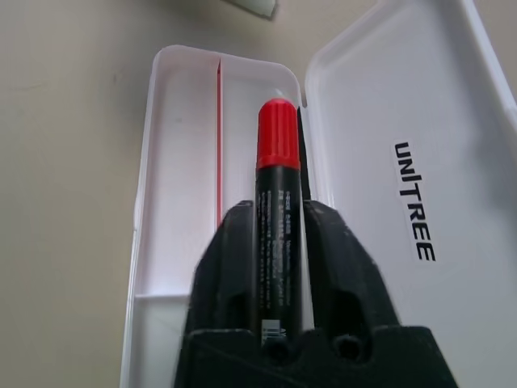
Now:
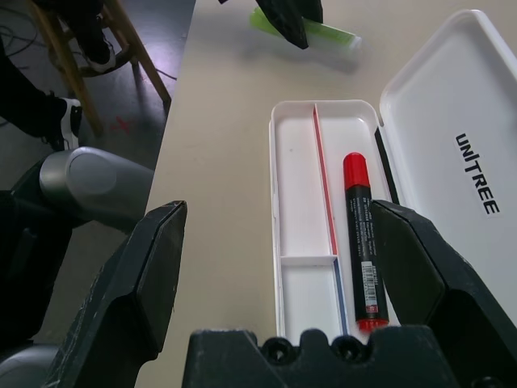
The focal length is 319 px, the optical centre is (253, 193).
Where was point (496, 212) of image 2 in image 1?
[431, 259]
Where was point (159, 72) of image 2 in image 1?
out of view
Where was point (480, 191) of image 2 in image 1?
[414, 226]
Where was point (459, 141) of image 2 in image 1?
[398, 151]
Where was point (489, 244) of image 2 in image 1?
[416, 302]
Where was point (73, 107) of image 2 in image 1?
out of view
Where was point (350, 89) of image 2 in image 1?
[270, 46]
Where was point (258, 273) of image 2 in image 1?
[103, 312]
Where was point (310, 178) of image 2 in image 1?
[200, 167]
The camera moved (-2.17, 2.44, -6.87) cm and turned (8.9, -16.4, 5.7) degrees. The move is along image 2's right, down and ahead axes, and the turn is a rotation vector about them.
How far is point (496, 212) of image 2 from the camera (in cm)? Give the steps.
Match in image 1: (431, 259)
Lens distortion: small
Without the rotation = (431, 259) rotated by (-8.9, 16.4, -5.7) degrees = (604, 308)
Parallax in x = 604 - 496 = 108 px
Pixels from centre = 604 - 253 = 351 px
Depth = (focal length × move right - pixels from centre × move ahead) / parallax = (319 × (-2.17) - 351 × (-6.87)) / 108 = (-692.23 - (-2411.37)) / 108 = 1719.14 / 108 = 15.9 cm
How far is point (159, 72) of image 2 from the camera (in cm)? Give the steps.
Match in image 1: out of view, so can't triangulate
Estimated depth ≈ 144.2 cm
